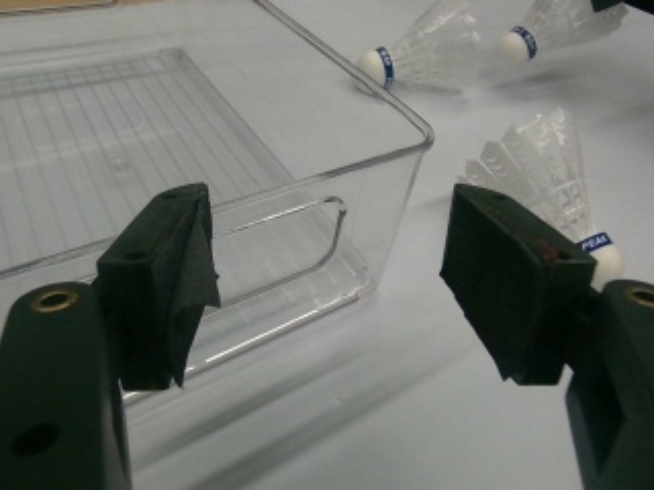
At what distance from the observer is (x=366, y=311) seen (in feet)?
0.623

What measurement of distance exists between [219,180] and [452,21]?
0.634ft

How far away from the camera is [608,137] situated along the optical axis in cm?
31.7

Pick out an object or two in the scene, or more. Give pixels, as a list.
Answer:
- clear plastic tray [366, 215]

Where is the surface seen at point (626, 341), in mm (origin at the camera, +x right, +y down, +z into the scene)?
(43, 14, 66)

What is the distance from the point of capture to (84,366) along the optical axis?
0.059 m

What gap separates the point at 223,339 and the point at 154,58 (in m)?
0.242

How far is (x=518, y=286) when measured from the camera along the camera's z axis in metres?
0.084

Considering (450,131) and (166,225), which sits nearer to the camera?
(166,225)

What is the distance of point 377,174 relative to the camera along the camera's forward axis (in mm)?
136

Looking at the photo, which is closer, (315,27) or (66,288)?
(66,288)

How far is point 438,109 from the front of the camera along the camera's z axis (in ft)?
1.036

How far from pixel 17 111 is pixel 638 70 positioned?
491 millimetres

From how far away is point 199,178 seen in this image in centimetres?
23.2

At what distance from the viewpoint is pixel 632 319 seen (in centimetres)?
7.0

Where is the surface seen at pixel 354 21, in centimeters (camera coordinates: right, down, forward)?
(2.5, -20.5, 40.7)

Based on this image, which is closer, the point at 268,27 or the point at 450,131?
the point at 268,27

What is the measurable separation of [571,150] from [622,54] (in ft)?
1.022
